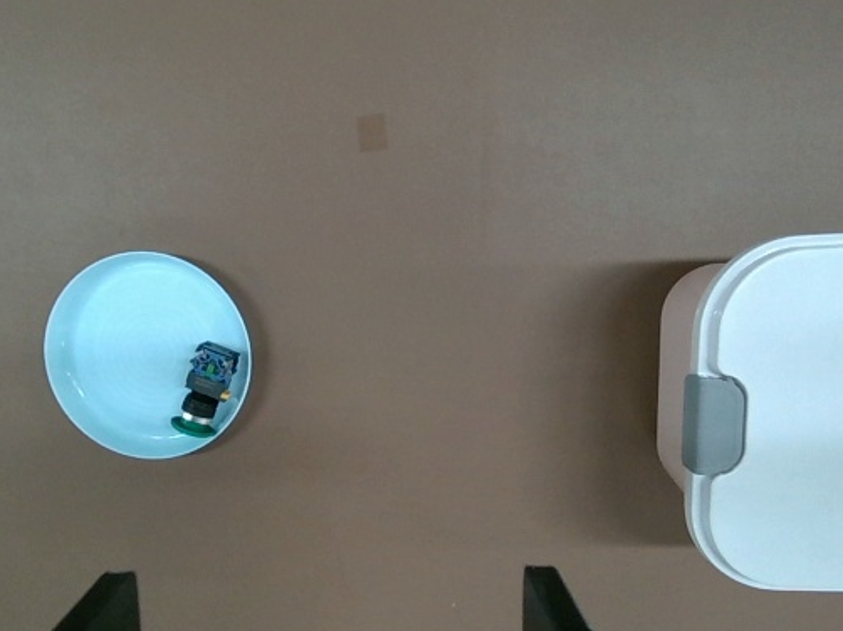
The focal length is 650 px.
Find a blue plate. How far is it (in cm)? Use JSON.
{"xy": [130, 319], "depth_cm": 58.1}
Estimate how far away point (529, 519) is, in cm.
59.1
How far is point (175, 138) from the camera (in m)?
0.559
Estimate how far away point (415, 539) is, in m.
0.600
